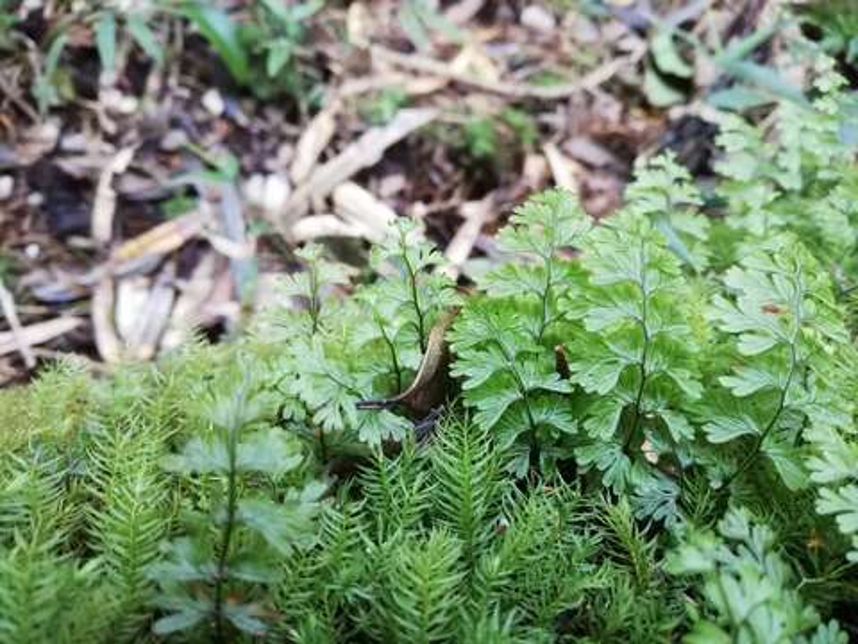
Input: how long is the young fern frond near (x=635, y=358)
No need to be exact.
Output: Approximately 6 centimeters.
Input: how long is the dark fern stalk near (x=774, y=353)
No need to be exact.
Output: Approximately 5 centimeters.
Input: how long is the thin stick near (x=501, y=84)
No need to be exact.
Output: Approximately 10 centimeters.
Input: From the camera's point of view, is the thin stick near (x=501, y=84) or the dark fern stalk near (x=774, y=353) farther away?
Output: That's the thin stick.
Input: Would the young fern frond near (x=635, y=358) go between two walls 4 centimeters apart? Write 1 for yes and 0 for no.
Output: 1
